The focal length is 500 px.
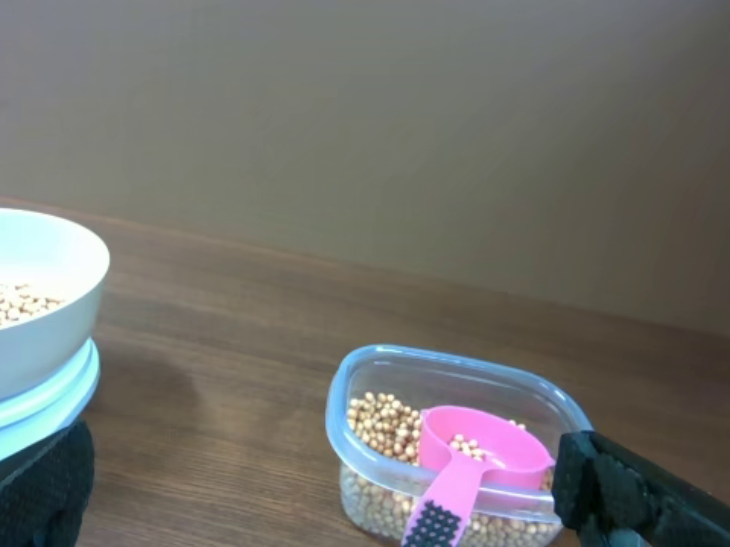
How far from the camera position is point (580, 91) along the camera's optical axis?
1.805ft

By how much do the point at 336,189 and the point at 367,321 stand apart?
17.8 cm

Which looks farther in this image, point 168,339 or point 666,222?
point 666,222

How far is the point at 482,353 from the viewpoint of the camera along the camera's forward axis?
1.664ft

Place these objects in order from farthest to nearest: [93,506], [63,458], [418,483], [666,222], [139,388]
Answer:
[666,222], [139,388], [93,506], [418,483], [63,458]

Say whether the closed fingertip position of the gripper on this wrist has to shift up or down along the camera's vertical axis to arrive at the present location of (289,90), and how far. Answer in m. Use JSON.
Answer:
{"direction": "up", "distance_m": 0.242}

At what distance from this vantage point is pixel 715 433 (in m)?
0.466

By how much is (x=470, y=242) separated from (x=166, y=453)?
43.7 cm

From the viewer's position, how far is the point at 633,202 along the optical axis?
60.2 centimetres

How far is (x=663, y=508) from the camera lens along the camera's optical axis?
72mm

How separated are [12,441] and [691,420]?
1.798 feet

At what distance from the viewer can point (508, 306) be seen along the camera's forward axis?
62.1 centimetres

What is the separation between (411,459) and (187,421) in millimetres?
156

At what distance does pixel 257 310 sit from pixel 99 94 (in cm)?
32.8

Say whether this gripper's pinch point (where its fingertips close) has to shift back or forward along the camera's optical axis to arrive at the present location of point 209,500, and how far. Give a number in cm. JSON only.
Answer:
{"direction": "forward", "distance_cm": 19.4}

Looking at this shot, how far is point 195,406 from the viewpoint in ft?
1.162

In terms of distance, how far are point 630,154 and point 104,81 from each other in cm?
61.1

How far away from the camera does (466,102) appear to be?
55.6 cm

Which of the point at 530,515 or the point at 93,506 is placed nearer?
the point at 530,515

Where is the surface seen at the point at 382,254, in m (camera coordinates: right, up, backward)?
(0.021, 0.024, -0.635)

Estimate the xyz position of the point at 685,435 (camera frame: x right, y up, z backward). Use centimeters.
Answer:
(28.3, -14.3, -45.3)

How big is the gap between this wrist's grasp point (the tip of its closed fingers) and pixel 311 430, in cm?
27.7

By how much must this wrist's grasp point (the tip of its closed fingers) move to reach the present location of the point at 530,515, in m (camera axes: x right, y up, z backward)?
(0.087, -0.084, -0.151)

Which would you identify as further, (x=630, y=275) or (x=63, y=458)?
(x=630, y=275)

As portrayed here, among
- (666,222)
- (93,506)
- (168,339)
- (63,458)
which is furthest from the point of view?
(666,222)

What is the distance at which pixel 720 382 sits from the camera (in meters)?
0.558

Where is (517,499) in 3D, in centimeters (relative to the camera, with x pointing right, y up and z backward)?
(7.5, -11.1, -24.6)
